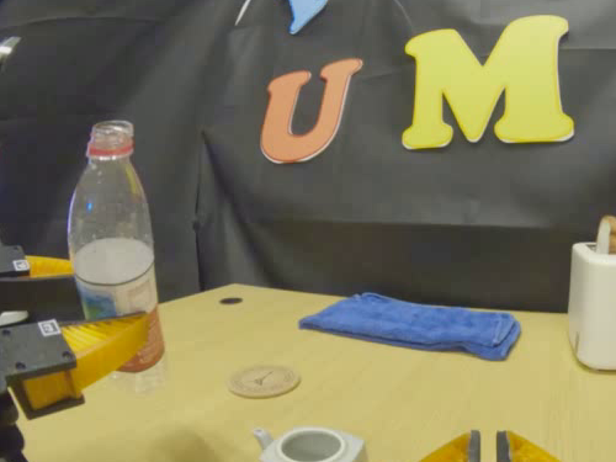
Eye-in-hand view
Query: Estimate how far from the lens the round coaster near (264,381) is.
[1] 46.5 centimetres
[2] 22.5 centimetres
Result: 1
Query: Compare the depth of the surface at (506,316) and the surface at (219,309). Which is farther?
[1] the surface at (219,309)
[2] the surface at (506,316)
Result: 1
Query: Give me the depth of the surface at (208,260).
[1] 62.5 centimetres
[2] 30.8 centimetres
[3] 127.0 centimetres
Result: 3
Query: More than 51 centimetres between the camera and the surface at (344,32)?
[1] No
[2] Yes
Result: 2
